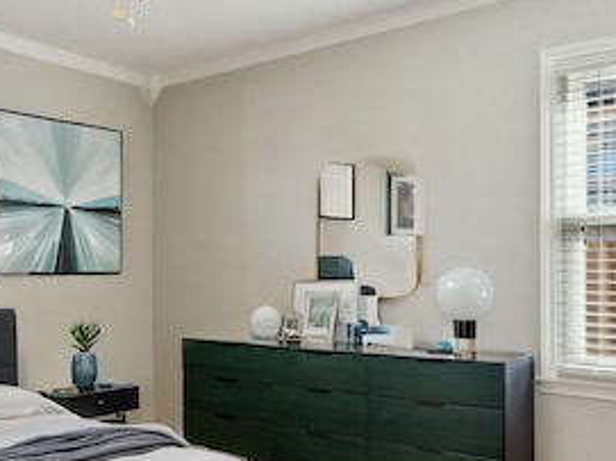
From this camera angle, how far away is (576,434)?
370 centimetres

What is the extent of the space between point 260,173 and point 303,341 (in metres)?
1.18

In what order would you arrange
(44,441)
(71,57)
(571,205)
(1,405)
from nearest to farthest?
(44,441) < (1,405) < (571,205) < (71,57)

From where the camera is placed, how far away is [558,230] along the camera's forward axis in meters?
3.82

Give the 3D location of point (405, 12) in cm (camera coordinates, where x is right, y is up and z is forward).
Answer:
(49, 117, 419)

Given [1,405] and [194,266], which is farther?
[194,266]

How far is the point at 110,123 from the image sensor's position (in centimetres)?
487

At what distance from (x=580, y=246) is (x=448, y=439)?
1.12 metres

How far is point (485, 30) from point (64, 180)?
2539mm

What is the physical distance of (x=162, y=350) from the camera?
508 cm

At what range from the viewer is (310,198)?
4547mm

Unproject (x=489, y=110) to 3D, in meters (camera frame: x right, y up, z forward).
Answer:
(0.87, 0.60, 3.99)

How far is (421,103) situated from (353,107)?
410 millimetres

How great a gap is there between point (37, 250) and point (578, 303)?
2964mm

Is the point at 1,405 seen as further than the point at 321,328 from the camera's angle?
No

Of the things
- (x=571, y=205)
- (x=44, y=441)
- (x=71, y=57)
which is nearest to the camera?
(x=44, y=441)

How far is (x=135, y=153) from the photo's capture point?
16.6 feet

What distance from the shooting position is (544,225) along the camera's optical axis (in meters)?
3.81

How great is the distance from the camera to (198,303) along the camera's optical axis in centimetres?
493

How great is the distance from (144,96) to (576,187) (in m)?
2.89

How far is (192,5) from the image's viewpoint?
3.90 meters

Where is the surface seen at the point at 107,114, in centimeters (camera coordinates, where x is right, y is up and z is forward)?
(-138, 80, 486)

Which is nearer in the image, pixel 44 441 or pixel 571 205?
pixel 44 441
